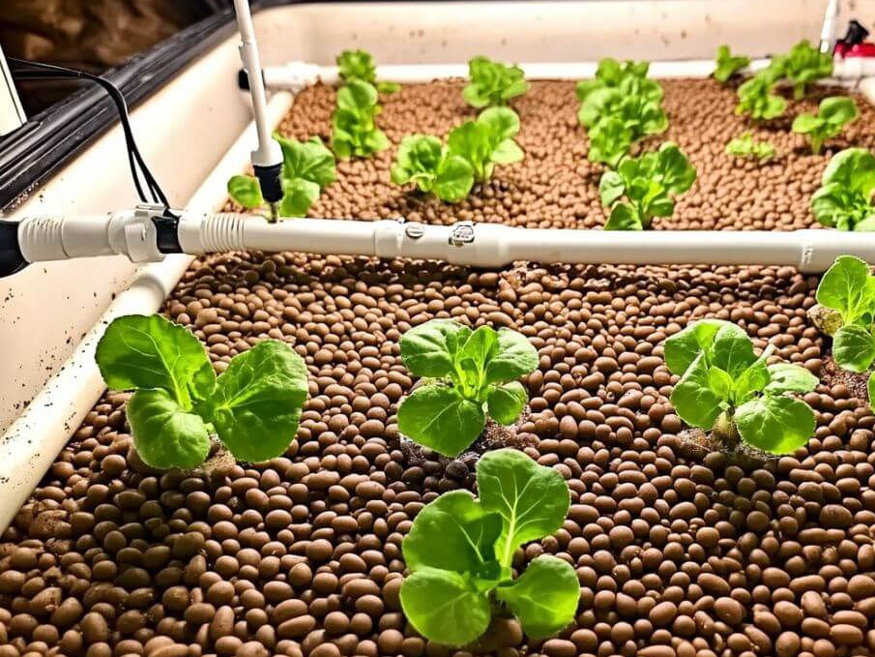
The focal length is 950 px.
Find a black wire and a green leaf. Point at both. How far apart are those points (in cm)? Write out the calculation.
Black wire: at (121, 112), depth ≈ 59.8 cm
Green leaf: at (259, 402), depth ≈ 48.8 cm
Difference across the image ≈ 21.2 cm
Depth difference = 59.8 - 48.8 = 11.0 cm
Total distance = sqrt(difference across the image^2 + depth difference^2) = sqrt(21.2^2 + 11.0^2) = 23.9 cm
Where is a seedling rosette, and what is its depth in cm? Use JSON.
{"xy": [201, 395], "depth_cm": 50.5}
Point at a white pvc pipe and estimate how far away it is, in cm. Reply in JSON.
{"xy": [550, 243], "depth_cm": 64.7}
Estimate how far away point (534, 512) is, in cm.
44.4
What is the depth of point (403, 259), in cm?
66.7
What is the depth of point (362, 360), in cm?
58.8
